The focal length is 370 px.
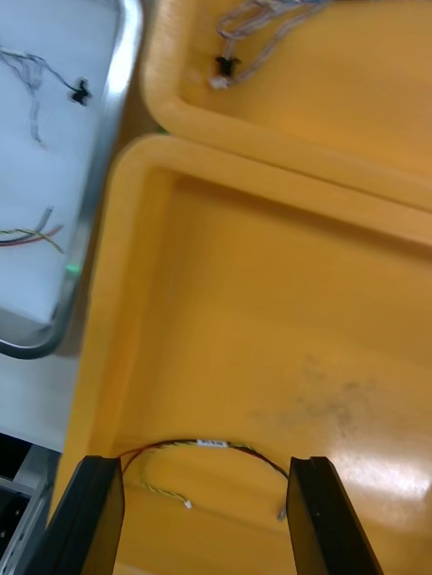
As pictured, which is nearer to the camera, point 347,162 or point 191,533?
point 347,162

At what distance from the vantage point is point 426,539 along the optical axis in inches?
12.30

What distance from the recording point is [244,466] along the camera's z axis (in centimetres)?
30.5

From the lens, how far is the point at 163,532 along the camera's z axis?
0.310 metres

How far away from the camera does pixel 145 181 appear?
0.608 ft

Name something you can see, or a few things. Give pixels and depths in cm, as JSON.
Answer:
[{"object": "yellow bin", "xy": [272, 297], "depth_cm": 26.3}]

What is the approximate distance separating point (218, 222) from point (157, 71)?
0.104m

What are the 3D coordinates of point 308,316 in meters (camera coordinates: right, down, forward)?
(0.065, 0.020, 0.264)

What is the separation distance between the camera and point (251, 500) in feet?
1.032

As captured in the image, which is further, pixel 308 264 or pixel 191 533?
pixel 191 533

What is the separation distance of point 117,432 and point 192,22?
288 mm

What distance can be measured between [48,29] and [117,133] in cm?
7.7

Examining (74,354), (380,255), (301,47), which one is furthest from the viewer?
(74,354)

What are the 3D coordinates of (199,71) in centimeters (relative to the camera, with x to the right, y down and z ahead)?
(-1.0, -12.6, 21.5)

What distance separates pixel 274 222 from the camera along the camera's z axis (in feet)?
0.815

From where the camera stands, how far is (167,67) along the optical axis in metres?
0.169

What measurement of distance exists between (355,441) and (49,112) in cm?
32.3

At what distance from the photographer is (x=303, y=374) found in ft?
0.911
